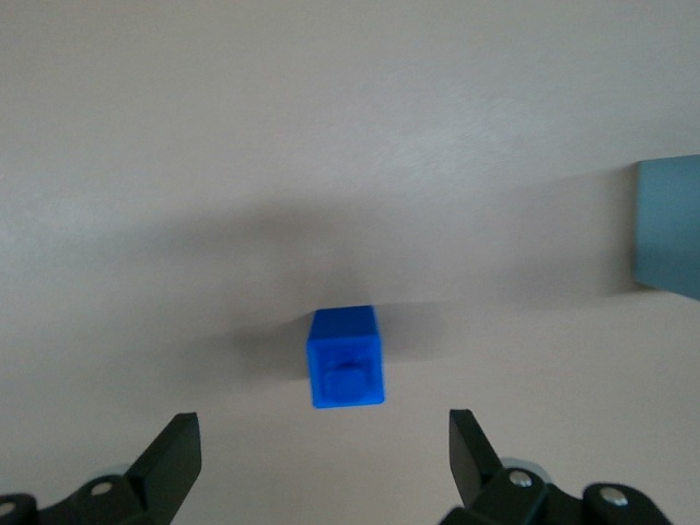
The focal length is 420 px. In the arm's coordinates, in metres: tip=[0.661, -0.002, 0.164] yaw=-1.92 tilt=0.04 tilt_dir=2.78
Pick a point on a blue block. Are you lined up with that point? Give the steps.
Blue block: pixel (343, 345)
Where the gripper would land: (343, 294)
Offset right in the image ≈ 0.002 m
Offset up in the image ≈ -0.014 m
Image right, in the arm's axes = (cos(yaw), sin(yaw)) = (cos(-1.92), sin(-1.92)) = (-0.342, -0.940)
Image up, in the arm's axes = (-sin(yaw), cos(yaw)) = (0.940, -0.342)
Move = offset right × image right + offset up × image up = 0.002 × (-0.342, -0.940) + (-0.014) × (0.940, -0.342) = (-0.014, 0.003) m
Target = tip + move = (0.661, -0.002) + (-0.014, 0.003) = (0.647, 0.001) m
Distance to move = √((-0.014)² + 0.003²) = 0.014 m
Lined up (within 0.02 m)? 0.014 < 0.02, so yes
